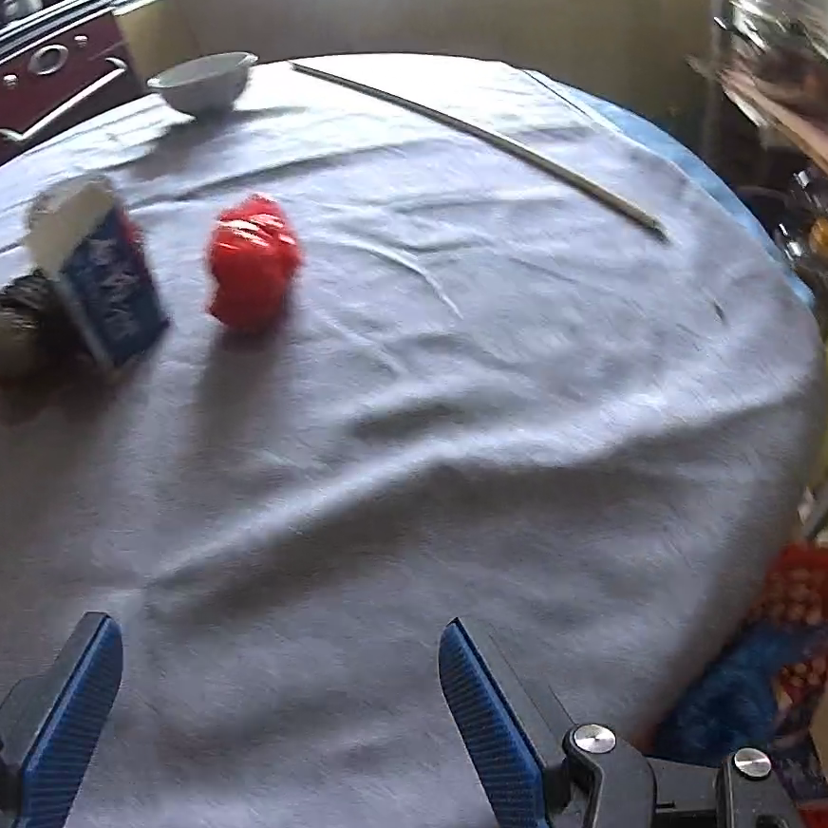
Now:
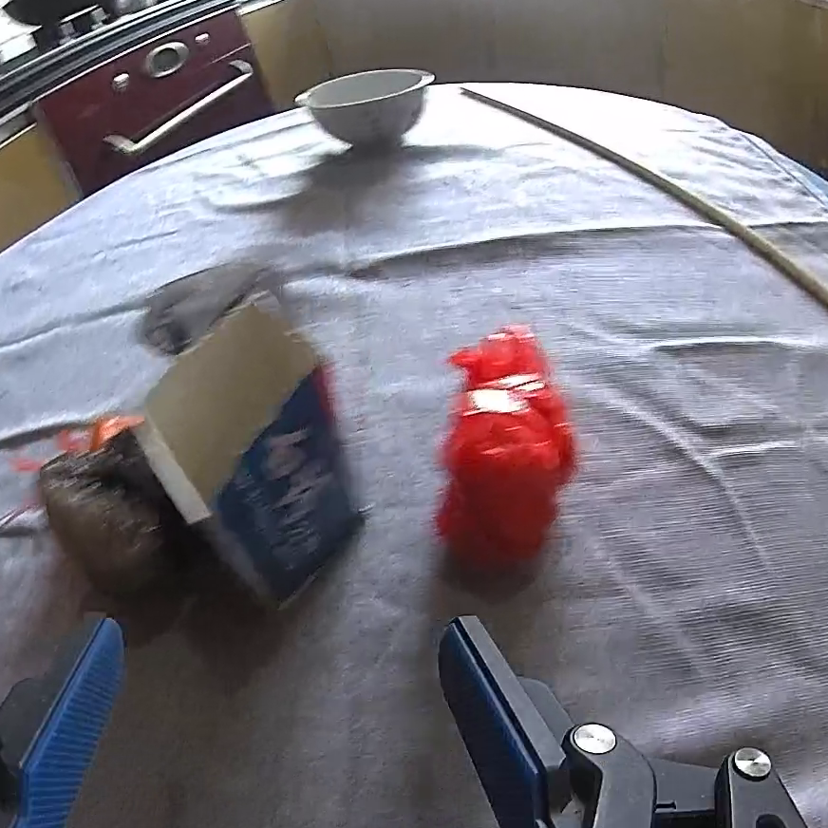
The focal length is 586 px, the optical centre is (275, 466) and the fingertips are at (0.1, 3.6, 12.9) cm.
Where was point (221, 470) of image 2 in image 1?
[62, 256]
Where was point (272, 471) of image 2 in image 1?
[96, 260]
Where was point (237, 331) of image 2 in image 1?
[77, 200]
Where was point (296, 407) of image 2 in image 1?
[109, 227]
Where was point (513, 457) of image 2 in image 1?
[250, 256]
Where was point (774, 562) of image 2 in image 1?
[463, 312]
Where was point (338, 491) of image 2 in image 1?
[149, 302]
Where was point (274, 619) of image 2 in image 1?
[112, 381]
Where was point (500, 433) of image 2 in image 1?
[242, 244]
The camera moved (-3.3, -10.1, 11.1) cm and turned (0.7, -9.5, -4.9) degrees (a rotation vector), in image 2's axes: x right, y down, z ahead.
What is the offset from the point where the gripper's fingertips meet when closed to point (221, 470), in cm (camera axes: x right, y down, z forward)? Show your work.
Same point in image 1: (62, 256)
Lens distortion: too large to triangulate
Depth by eye ≈ 14.6 cm
Right of the camera = (x − centre x) × depth / focal length = (221 − 275) × 14.6 / 586 = -1.3 cm
Down from the camera = (y − centre y) × depth / focal length = (470 − 466) × 14.6 / 586 = 0.1 cm
From the fingertips = (right, down, depth) − fingertips = (-1.3, 0.1, 14.6) − (0.1, 3.6, 12.9) = (-1.4, -3.5, 1.7) cm
Would the fingertips close on that exact spot? no
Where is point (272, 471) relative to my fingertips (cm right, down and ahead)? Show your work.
Same point in image 1: (96, 260)
Lens distortion: too large to triangulate
Depth by eye ≈ 15.7 cm
Right of the camera = (x − centre x) × depth / focal length = (272 − 275) × 15.7 / 586 = -0.1 cm
Down from the camera = (y − centre y) × depth / focal length = (471 − 466) × 15.7 / 586 = 0.1 cm
From the fingertips = (right, down, depth) − fingertips = (-0.1, 0.1, 15.7) − (0.1, 3.6, 12.9) = (-0.2, -3.5, 2.8) cm
Would the fingertips close on that exact spot? no
